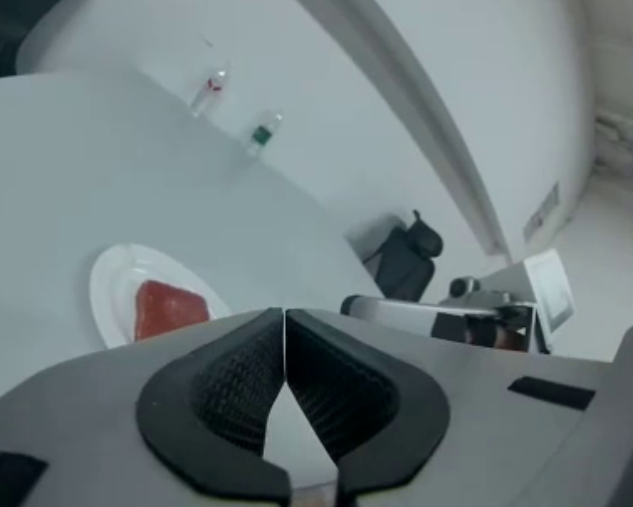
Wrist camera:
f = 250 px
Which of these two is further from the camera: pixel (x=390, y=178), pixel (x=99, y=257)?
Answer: pixel (x=390, y=178)
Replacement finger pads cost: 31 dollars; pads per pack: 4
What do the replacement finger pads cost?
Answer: 31 dollars
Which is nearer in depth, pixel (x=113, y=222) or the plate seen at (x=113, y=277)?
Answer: plate seen at (x=113, y=277)
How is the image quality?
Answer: The picture is somewhat soft and hazy, with strong wide-angle distortion.
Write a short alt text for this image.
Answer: Wide-angle gripper view of a white table with a plate, a red item and two bottles.
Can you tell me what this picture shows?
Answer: A gripper with black fingers points toward a pale table holding a white plate with a reddish block-shaped item on it, with two clear bottles near the table's edge and a black chair in the background.
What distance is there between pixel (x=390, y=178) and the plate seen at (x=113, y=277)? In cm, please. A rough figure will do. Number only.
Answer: 128
